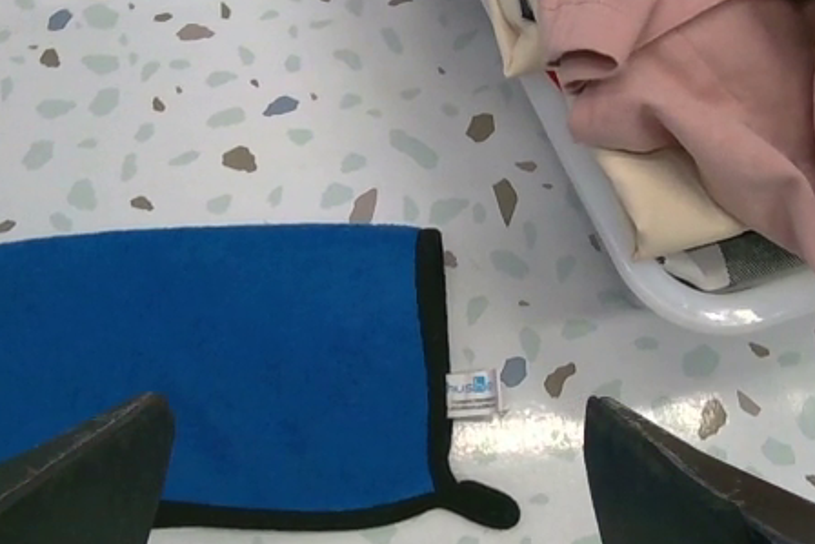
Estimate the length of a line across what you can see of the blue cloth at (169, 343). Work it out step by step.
True size ≈ 14.1 cm
Endpoints: (169, 230), (169, 526)
Size in pixels = 526 − 230 = 296 px
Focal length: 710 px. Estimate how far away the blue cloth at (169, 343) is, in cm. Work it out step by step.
Distance = focal length × true size ÷ size in pixels = 710 × 14.1 ÷ 296 = 33.8 cm
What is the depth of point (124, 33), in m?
0.406
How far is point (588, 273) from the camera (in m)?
0.359
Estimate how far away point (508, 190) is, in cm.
37.4
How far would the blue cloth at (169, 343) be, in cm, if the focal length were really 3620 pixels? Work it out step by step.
Distance = focal length × true size ÷ size in pixels = 3620 × 14.1 ÷ 296 = 172.4 cm
